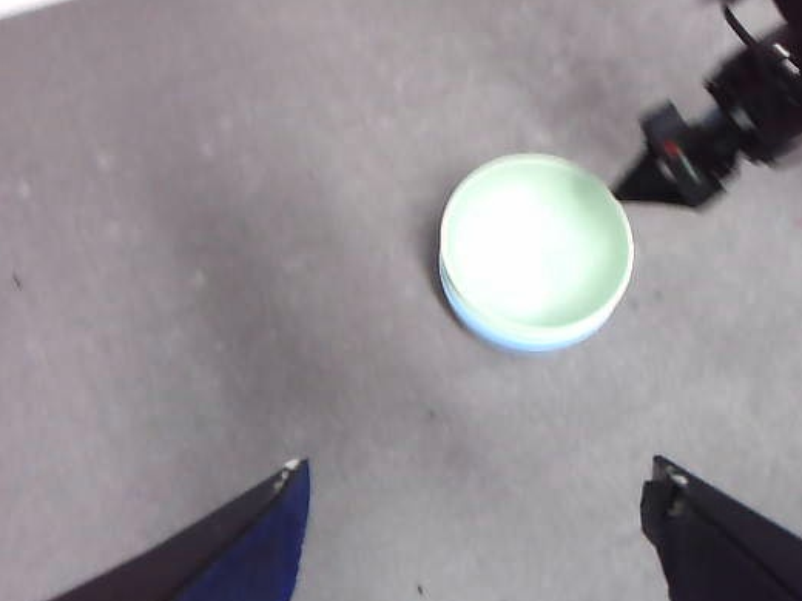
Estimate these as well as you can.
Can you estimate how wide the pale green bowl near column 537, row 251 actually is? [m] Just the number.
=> 0.143
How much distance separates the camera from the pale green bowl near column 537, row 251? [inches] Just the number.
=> 22.1
